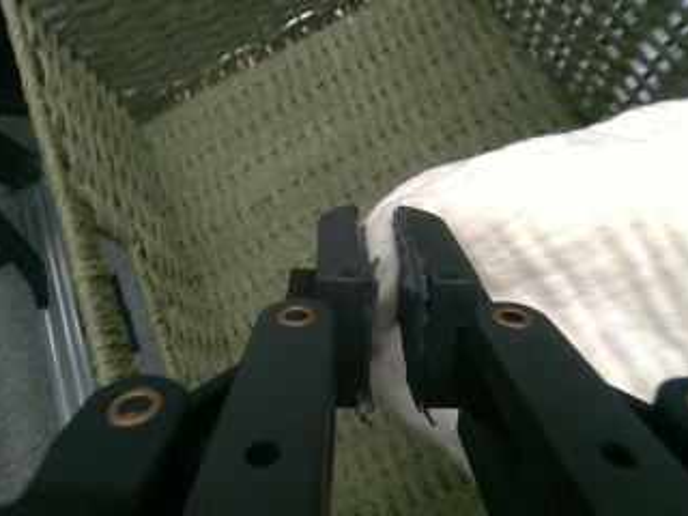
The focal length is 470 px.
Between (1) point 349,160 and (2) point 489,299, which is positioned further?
(1) point 349,160

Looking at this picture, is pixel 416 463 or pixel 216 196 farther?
pixel 216 196

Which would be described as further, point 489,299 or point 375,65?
point 375,65

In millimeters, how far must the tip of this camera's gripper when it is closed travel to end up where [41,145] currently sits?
166

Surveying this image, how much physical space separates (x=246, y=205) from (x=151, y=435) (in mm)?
246

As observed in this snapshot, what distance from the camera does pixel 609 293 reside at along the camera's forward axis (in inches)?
3.76

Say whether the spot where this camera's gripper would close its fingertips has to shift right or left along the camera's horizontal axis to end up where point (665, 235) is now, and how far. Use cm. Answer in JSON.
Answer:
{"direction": "right", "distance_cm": 5.4}

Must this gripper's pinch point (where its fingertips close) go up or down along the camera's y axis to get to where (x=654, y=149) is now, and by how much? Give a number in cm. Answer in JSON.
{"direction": "up", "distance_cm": 3.1}

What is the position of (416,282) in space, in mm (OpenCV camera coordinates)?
(14, 5, 92)

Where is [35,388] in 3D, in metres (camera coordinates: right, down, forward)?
(-0.648, 0.274, 0.970)

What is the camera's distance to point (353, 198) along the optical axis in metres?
0.281

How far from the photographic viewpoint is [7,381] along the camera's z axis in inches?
38.67

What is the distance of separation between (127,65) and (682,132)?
30.3cm

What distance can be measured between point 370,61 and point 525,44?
0.097 meters

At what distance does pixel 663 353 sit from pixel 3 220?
1240 millimetres

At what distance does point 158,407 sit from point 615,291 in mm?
88

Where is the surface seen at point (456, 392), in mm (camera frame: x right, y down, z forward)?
(21, 25, 86)

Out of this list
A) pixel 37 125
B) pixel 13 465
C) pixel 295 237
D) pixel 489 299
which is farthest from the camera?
pixel 13 465

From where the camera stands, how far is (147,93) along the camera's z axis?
0.320m

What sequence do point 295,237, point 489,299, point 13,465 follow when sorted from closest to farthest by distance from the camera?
point 489,299
point 295,237
point 13,465

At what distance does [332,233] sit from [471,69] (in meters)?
0.236

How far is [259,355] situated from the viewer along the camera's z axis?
6.8 centimetres

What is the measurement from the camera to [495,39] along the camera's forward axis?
29.6 centimetres

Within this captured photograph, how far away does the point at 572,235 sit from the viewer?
0.099 meters

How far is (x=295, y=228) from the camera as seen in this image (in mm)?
281

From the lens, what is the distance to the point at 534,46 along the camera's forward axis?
276mm

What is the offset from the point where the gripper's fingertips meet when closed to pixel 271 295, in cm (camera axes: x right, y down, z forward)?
(-5.3, 1.5, 15.9)
